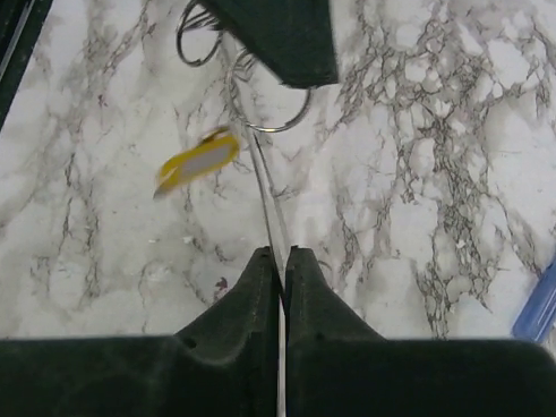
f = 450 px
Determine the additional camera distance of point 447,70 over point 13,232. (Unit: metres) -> 0.057 m
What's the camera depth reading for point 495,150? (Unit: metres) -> 0.390 m
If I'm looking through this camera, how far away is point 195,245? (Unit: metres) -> 0.358 m
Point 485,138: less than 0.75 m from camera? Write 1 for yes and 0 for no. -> 1
